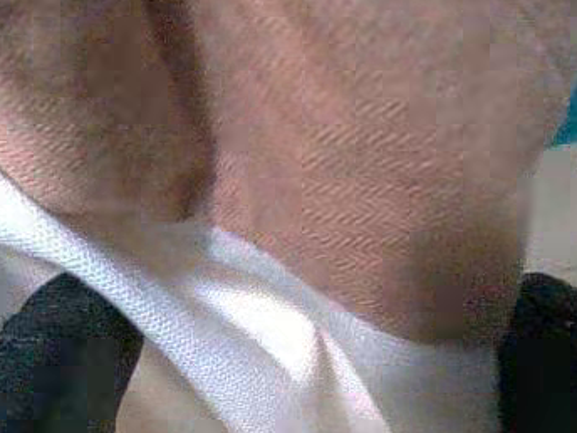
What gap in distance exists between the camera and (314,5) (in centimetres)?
6.2

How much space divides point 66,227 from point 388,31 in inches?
1.68

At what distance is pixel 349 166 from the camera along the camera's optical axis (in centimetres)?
6.8

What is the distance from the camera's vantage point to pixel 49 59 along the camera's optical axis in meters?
0.064

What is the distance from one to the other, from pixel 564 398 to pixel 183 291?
4.8cm

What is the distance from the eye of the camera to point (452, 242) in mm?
69

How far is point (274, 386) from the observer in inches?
3.65

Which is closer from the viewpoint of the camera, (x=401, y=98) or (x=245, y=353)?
(x=401, y=98)

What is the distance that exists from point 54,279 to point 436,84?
56 mm

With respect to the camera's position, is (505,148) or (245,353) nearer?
(505,148)

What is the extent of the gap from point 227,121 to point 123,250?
2.2 cm

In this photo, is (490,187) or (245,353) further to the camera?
(245,353)

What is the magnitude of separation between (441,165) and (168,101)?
0.099 ft

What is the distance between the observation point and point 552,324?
79 millimetres

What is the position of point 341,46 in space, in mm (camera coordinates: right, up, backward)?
(5, 15, -63)

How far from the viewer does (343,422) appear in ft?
0.301

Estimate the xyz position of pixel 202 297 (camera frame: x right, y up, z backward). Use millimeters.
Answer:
(-11, -11, -90)

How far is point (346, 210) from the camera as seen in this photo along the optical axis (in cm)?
7.1

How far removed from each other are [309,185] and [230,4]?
1.9 centimetres

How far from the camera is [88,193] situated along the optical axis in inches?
2.99

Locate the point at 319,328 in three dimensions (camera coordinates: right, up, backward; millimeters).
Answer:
(4, -14, -88)
